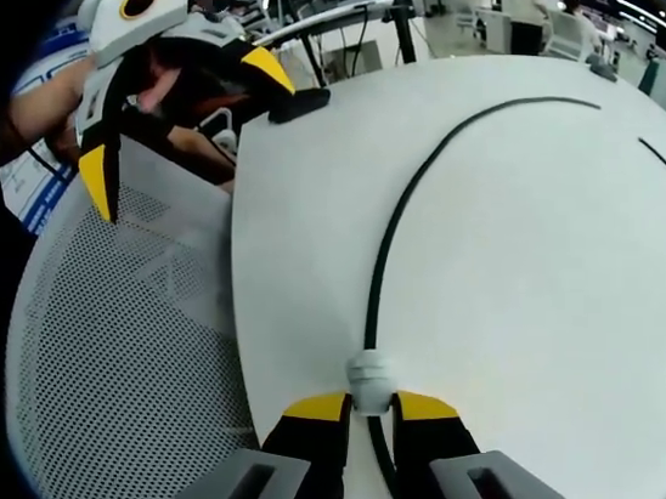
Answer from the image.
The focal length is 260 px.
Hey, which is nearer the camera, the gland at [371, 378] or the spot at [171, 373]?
gland at [371, 378]
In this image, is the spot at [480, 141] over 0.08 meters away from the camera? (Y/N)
Y
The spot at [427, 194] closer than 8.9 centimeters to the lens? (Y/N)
N
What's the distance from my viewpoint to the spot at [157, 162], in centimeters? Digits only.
21.3
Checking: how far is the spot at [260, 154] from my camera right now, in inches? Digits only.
12.2
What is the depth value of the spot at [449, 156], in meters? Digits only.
0.202
